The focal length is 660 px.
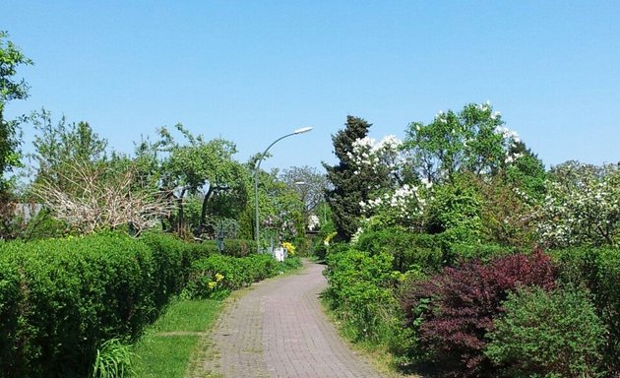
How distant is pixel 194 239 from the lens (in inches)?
1342

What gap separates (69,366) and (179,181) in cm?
3740

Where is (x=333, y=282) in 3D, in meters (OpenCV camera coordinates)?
(0.65, 2.62, 18.72)

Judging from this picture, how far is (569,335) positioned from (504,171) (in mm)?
28989

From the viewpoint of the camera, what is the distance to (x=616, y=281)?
7.55 m

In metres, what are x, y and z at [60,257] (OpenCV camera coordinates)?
(-2.82, 0.77, 7.50)

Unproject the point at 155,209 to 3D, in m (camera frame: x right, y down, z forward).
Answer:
(-5.00, 0.65, 21.56)

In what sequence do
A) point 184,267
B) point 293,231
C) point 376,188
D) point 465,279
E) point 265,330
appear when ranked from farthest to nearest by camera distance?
point 293,231 > point 376,188 > point 184,267 > point 265,330 > point 465,279

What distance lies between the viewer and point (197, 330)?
13969 millimetres

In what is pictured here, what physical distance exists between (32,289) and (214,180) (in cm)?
3827

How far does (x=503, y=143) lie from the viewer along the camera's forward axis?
42375 mm

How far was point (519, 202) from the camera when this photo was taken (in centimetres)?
2177

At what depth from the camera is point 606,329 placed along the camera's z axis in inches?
297

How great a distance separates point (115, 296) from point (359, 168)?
114ft

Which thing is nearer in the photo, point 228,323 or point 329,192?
point 228,323

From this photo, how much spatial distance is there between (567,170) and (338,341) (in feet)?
29.1

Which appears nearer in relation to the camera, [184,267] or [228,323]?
[228,323]

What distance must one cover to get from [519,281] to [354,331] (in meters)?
5.26

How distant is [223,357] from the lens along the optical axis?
11070 mm

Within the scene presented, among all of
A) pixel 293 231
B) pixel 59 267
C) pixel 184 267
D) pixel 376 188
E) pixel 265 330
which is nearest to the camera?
pixel 59 267

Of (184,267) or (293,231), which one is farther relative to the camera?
(293,231)

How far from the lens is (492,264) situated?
922 centimetres

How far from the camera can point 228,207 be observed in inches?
1863
